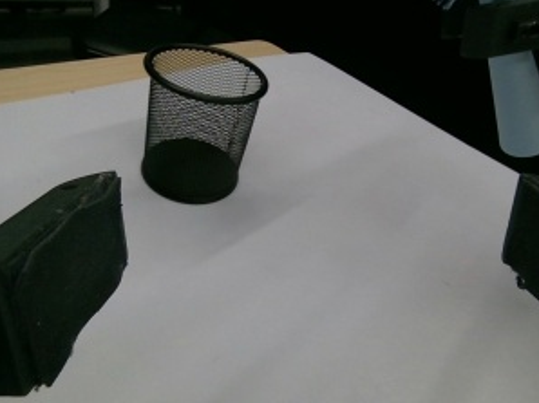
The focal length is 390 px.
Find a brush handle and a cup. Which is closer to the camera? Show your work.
Brush handle: at (527, 131), depth ≈ 21.6 cm
Cup: at (183, 111), depth ≈ 26.4 cm
Depths: 21.6 < 26.4
Closer to the camera: brush handle
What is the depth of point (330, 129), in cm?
47.6
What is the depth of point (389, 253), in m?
0.34
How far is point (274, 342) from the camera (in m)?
0.24
